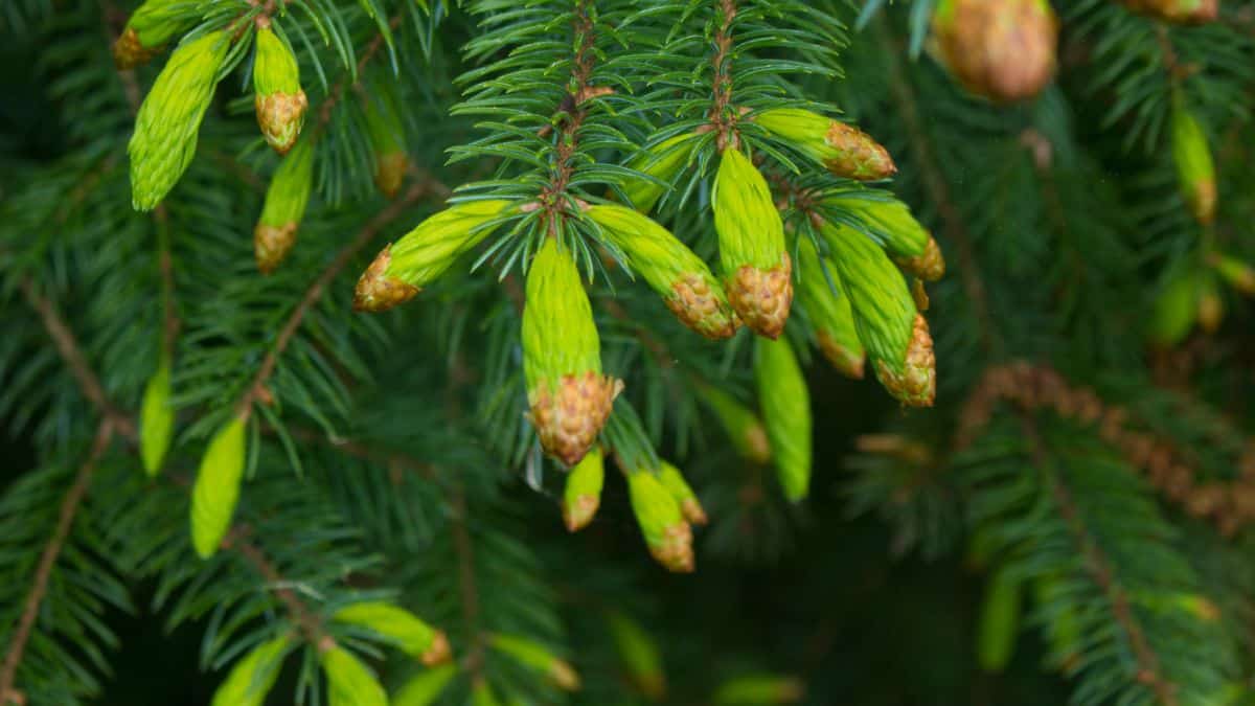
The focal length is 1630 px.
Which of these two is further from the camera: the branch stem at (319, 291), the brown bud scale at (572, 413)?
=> the branch stem
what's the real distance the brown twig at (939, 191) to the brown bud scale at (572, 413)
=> 16.4 centimetres
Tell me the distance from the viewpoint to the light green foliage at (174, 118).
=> 21.8 centimetres
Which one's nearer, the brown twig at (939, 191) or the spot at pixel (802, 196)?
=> the spot at pixel (802, 196)
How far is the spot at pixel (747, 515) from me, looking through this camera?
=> 38.7 centimetres
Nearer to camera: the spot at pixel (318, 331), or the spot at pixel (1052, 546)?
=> the spot at pixel (318, 331)
